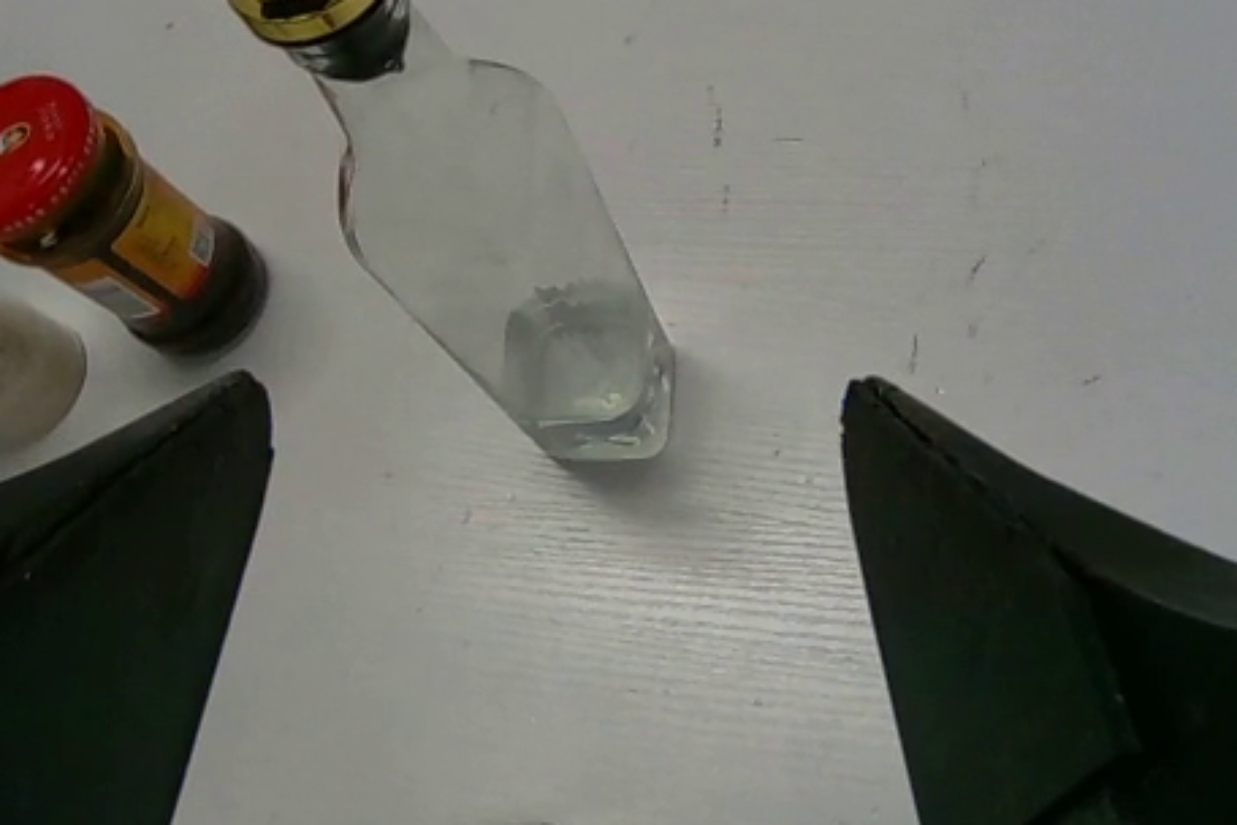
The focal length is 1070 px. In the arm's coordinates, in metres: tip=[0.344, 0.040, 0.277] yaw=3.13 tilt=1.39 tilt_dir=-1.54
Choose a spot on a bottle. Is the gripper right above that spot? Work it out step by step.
Bottle: pixel (476, 215)
Where the gripper would land: (755, 671)
Gap right in the image ~ -0.045 m
Gap up in the image ~ 0.082 m
Image right, in the arm's axes = (cos(yaw), sin(yaw)) = (cos(3.13), sin(3.13)) = (-1.000, 0.012)
Image up, in the arm's axes = (-sin(yaw), cos(yaw)) = (-0.012, -1.000)
Move = gap right * image right + gap up * image up = -0.045 * (-1.000, 0.012) + 0.082 * (-0.012, -1.000) = (0.044, -0.083) m
Goal = tip + move = (0.344, 0.040) + (0.044, -0.083) = (0.388, -0.043) m
Distance to move = sqrt(0.044**2 + (-0.083)**2) = 0.094 m
Lined up (within 0.02 m)? 0.094 >= 0.02, so no
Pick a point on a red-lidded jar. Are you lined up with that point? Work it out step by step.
Red-lidded jar: pixel (36, 169)
Where the gripper would land: (755, 671)
Gap right in the image ~ -0.229 m
Gap up in the image ~ 0.154 m
Image right, in the arm's axes = (cos(yaw), sin(yaw)) = (cos(3.13), sin(3.13)) = (-1.000, 0.012)
Image up, in the arm's axes = (-sin(yaw), cos(yaw)) = (-0.012, -1.000)
Move = gap right * image right + gap up * image up = -0.229 * (-1.000, 0.012) + 0.154 * (-0.012, -1.000) = (0.227, -0.157) m
Goal = tip + move = (0.344, 0.040) + (0.227, -0.157) = (0.571, -0.117) m
Distance to move = sqrt(0.227**2 + (-0.157)**2) = 0.276 m
Lined up (within 0.02 m)? 0.276 >= 0.02, so no
